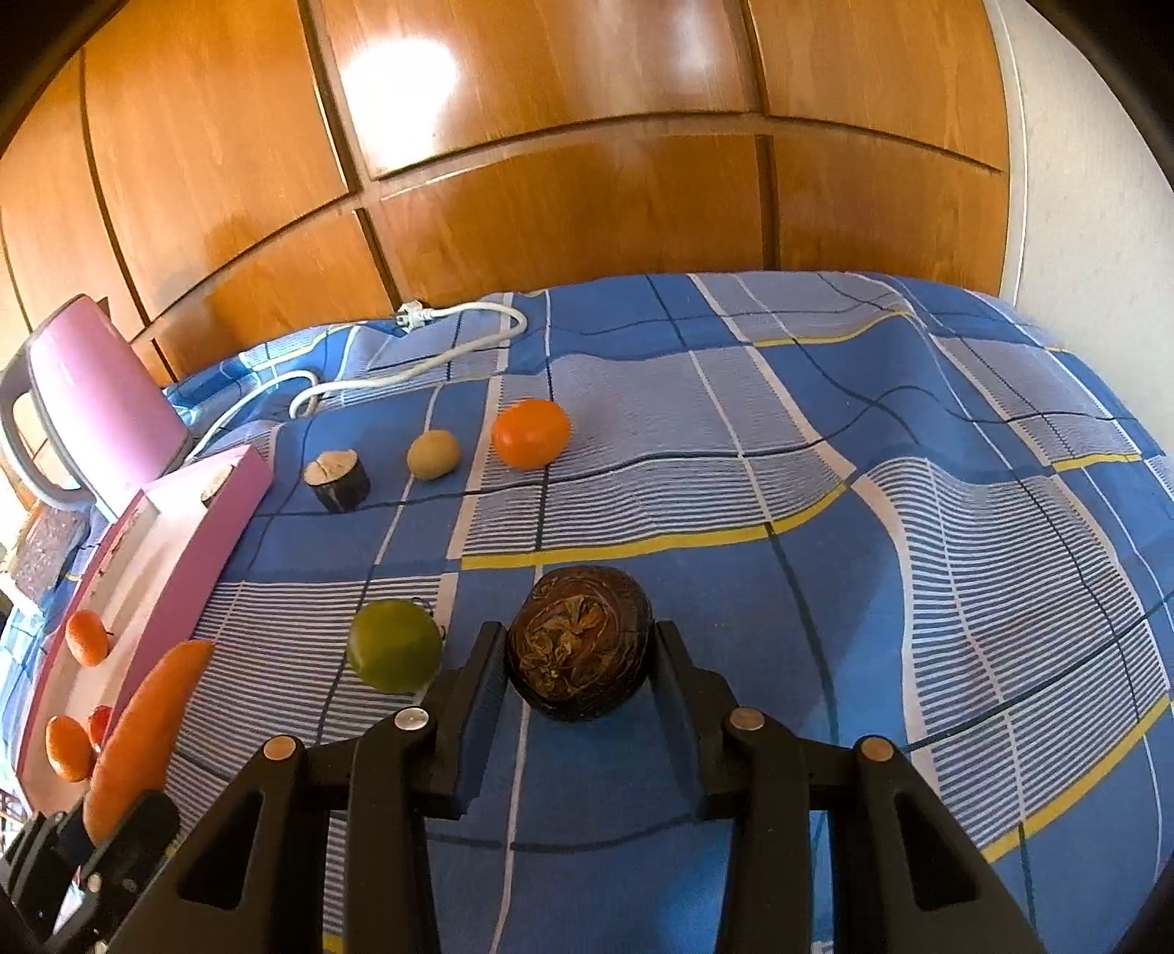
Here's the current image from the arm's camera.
Side to side, the width of the dark brown fruit at (580, 650) is about 3.6 cm.
Seen from the camera, the green fruit at (395, 644) lies at a depth of 13.4 cm.
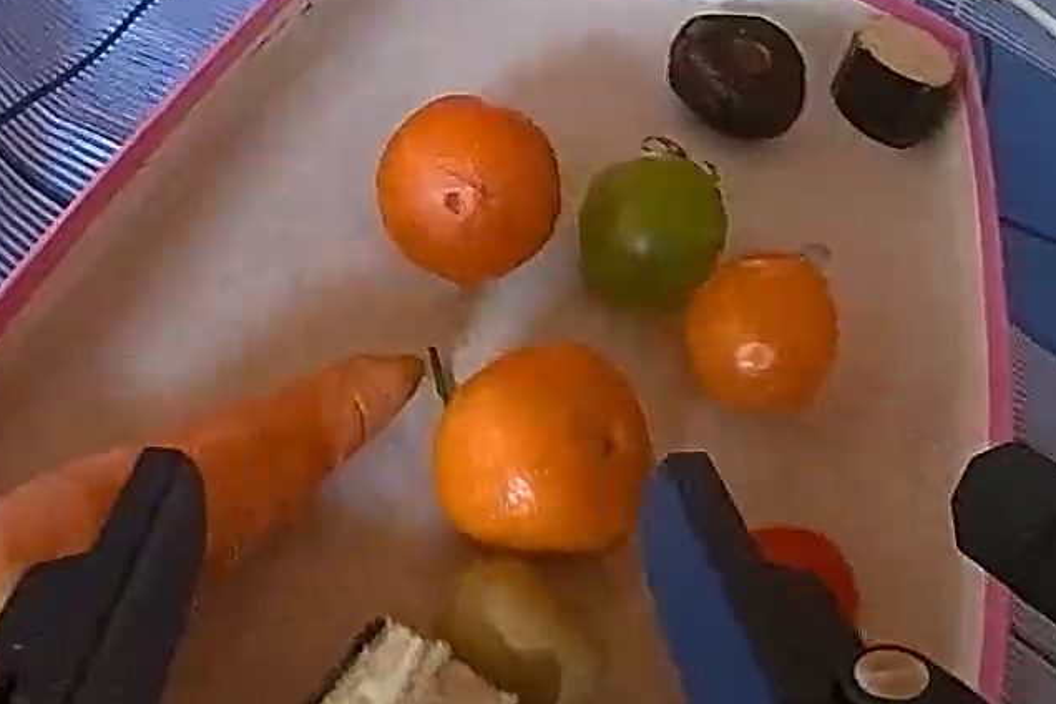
Side to side, the width of the orange at (538, 450) is about 3.8 cm.
Seen from the camera, the orange at (538, 450) lies at a depth of 16.2 cm.
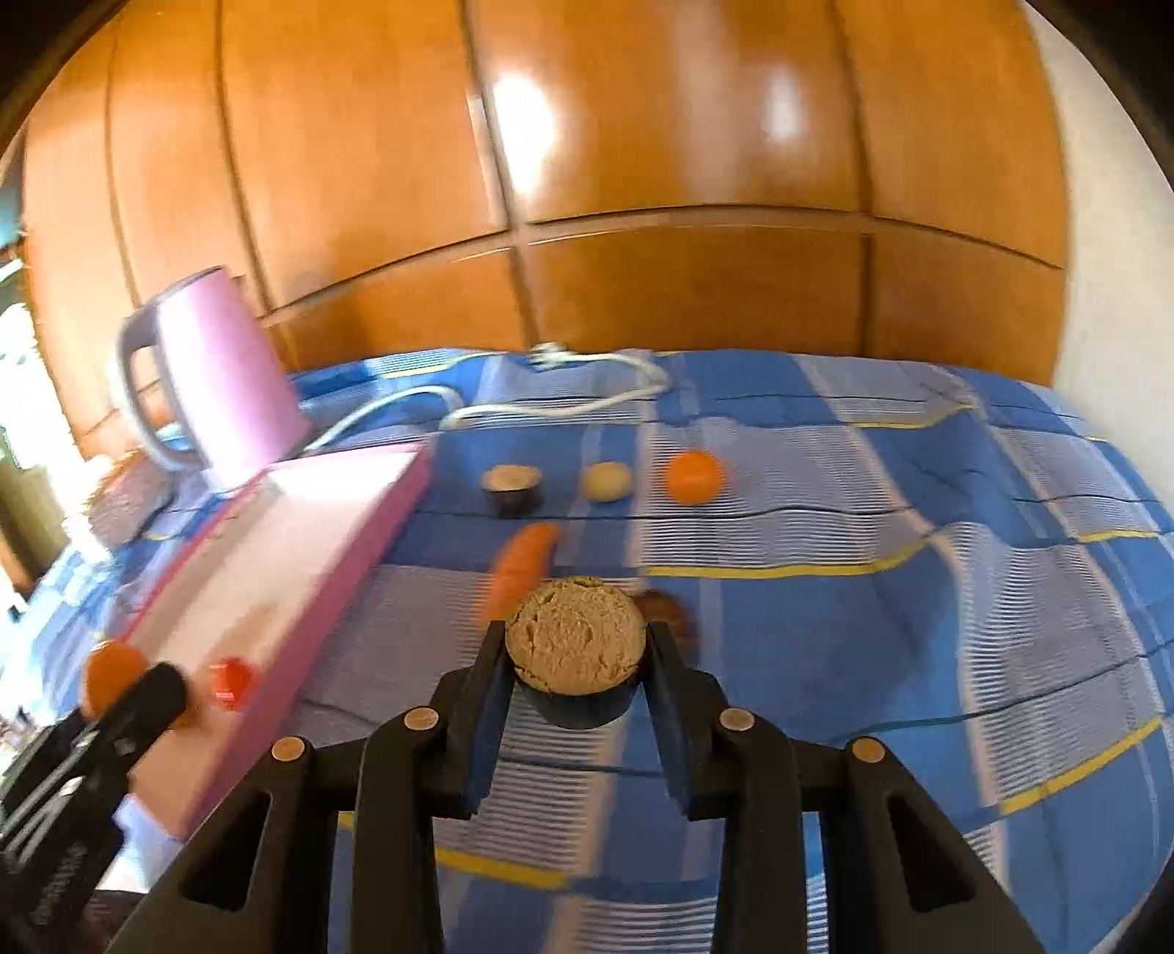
Seen from the camera, the red tomato at (232, 681) lies at a depth of 16.8 cm.
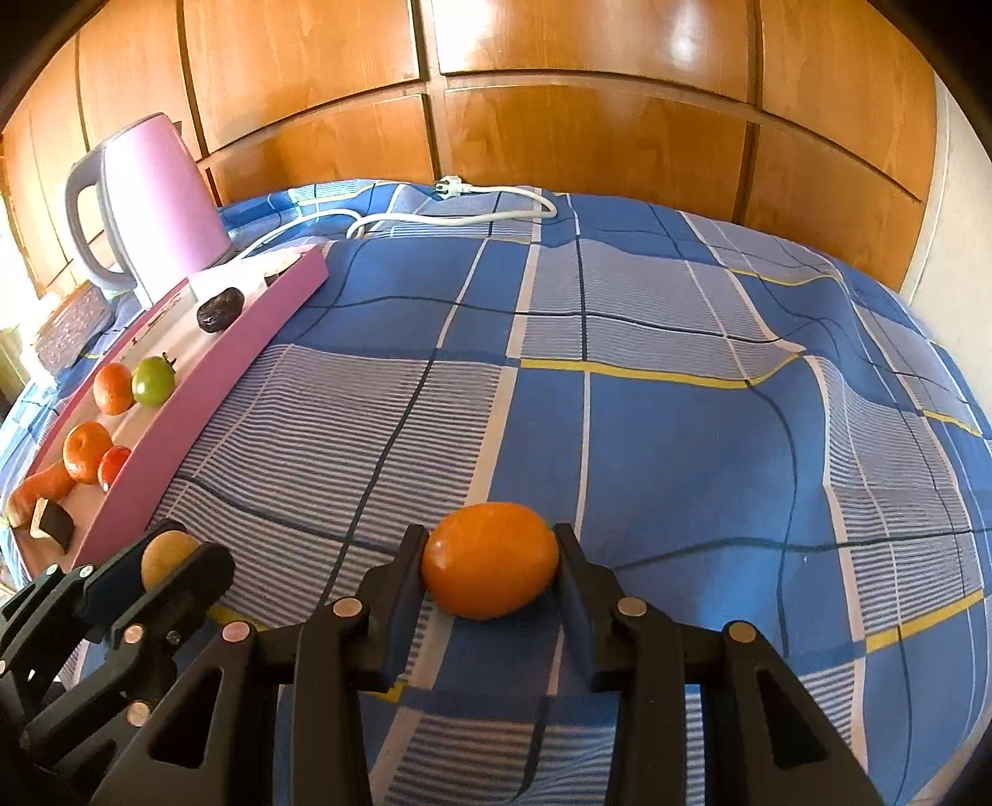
Seen from the camera, the glossy orange at (490, 560) lies at a depth of 9.5 cm.
